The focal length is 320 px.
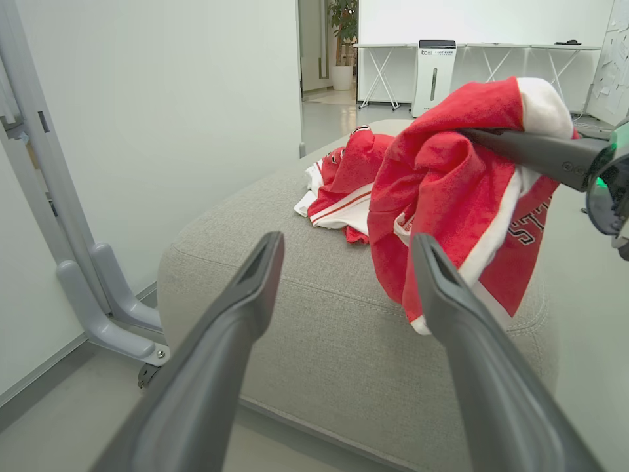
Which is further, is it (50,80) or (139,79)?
(139,79)

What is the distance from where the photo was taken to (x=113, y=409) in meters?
0.577

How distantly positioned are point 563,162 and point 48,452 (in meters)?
0.750

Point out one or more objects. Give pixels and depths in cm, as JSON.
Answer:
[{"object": "held garment", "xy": [457, 196], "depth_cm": 16.7}, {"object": "seat", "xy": [312, 315], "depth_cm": 35.7}]

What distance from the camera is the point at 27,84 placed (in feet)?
1.593

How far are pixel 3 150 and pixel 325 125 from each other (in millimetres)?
2663

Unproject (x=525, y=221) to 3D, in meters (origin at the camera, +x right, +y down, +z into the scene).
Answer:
(0.124, -0.008, 0.179)

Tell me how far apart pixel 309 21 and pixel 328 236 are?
4.536 m

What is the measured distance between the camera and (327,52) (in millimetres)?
4563

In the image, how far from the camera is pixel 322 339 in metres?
0.353

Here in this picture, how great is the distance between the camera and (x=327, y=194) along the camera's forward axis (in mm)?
424

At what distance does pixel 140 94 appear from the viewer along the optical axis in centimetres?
65.2

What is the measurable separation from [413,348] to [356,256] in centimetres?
11.7

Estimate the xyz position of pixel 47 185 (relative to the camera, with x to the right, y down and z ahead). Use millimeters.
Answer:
(-438, -83, 543)

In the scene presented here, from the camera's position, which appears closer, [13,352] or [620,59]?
[13,352]

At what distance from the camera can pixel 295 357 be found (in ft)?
1.228

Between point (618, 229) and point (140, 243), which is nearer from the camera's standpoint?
point (618, 229)

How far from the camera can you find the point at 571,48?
2.476 m
